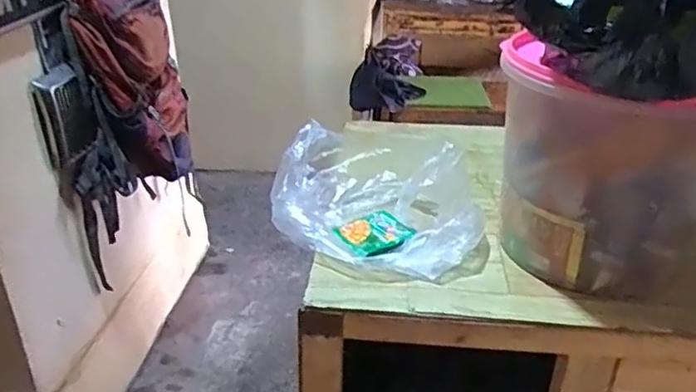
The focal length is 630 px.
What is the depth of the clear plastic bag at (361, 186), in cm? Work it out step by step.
Edge pixels: (272, 183), (484, 221)
Real span ≈ 26.9 cm
Span in the image = sqrt((484 - 272)^2 + (221 - 183)^2) = 215 px
Distance from the camera = focal length * real span / span in the image = 630 * 26.9 / 215 = 78.8 cm
